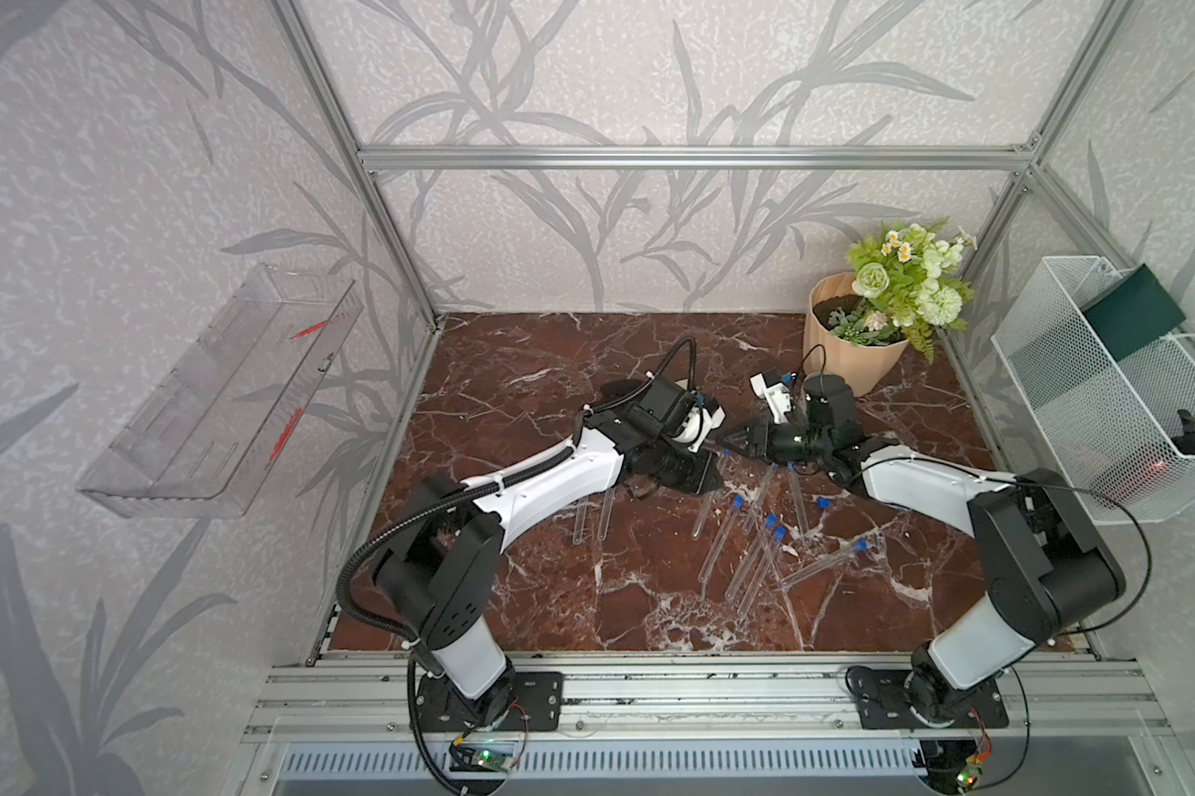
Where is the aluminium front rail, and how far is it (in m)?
(753, 699), 0.766 m
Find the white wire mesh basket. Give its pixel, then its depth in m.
(1054, 357), 0.992 m
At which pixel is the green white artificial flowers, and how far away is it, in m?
(898, 301), 0.882 m
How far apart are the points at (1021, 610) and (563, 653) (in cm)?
61.2
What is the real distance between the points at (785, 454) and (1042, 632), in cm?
37.7
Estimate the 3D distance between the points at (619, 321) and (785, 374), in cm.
49.1
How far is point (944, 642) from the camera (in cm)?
63.1
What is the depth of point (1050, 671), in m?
0.78
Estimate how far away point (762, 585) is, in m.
0.85
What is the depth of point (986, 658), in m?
0.57
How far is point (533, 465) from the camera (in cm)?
54.3
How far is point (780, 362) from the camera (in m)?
1.15
